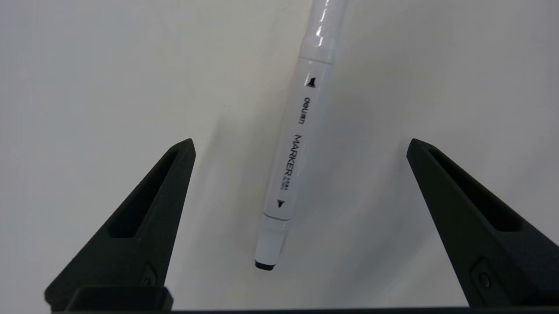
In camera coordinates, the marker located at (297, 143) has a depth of 13.3 cm.
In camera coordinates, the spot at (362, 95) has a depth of 13.4 cm.
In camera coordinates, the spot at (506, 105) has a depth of 12.6 cm.
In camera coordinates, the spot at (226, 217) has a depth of 16.6 cm.
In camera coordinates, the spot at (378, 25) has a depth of 12.4 cm.
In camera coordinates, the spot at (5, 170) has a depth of 17.8 cm.
